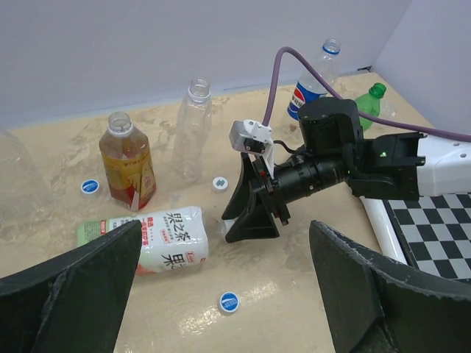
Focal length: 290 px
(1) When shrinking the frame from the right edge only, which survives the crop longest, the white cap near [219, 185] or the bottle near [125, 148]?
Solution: the bottle
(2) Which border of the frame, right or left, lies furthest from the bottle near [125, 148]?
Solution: right
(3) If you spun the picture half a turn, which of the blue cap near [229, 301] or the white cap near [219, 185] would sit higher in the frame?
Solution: the blue cap
